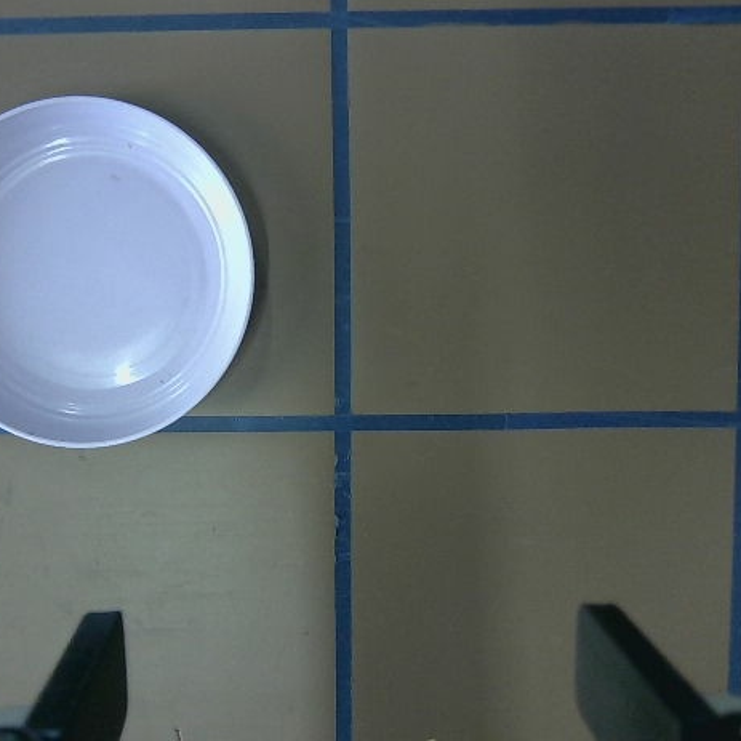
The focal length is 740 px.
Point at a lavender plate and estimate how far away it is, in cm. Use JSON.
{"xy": [79, 271], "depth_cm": 44.5}
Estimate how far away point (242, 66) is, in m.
0.440
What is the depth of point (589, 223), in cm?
44.0
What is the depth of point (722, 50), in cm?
43.4
